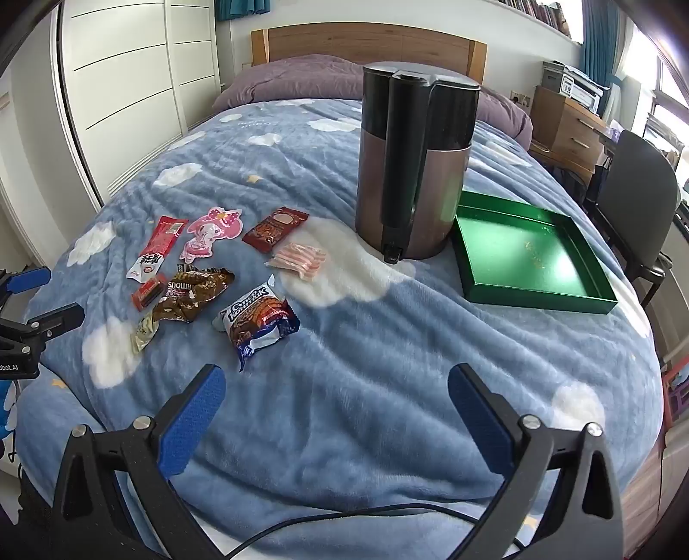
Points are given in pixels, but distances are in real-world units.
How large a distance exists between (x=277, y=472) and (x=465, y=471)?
15.9cm

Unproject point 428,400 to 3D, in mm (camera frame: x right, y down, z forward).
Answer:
(83, 100, 213)

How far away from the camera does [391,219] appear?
0.24m

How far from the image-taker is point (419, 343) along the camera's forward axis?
0.26 meters

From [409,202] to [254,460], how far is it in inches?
10.37

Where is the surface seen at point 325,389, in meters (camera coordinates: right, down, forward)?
(-0.009, 0.089, 0.224)

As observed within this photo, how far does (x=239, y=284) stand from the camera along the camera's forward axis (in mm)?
307

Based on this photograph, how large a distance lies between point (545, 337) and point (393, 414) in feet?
0.71

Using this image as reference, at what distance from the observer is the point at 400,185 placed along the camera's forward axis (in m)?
0.21

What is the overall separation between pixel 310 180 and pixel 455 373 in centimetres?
42.9

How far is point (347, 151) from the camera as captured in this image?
21.33 inches

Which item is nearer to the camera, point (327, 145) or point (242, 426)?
point (242, 426)

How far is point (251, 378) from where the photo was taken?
237 millimetres

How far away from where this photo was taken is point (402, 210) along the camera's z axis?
0.746 ft

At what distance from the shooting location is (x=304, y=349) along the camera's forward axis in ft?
0.84

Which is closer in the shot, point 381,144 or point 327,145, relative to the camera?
point 381,144

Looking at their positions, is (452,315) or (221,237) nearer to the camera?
(452,315)
